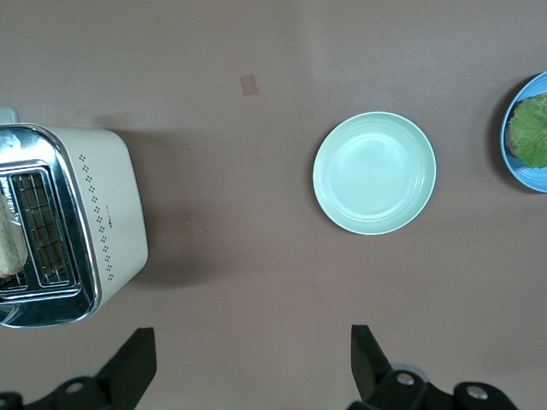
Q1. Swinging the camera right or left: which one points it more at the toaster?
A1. left

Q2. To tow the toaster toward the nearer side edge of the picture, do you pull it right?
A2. no

